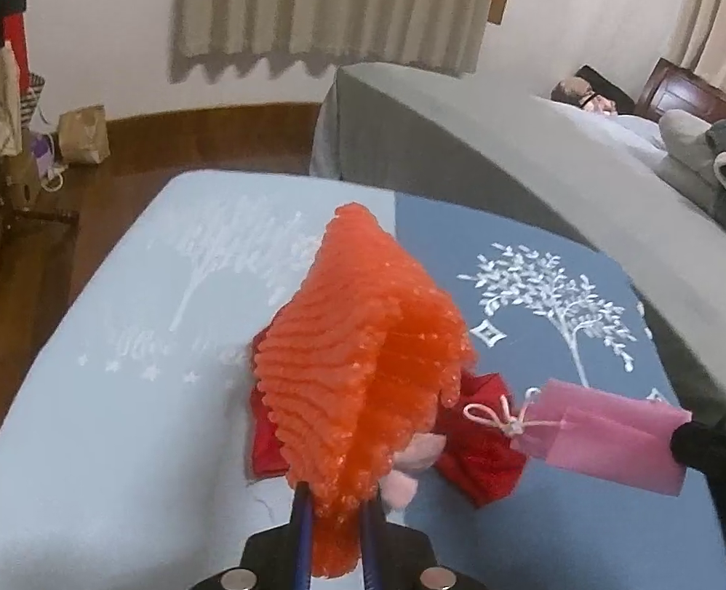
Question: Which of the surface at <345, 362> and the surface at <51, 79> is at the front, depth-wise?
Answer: the surface at <345, 362>

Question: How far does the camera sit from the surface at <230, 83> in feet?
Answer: approx. 6 ft

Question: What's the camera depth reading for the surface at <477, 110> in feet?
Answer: approx. 4 ft

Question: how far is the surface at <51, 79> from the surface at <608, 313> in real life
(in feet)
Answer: approx. 7 ft

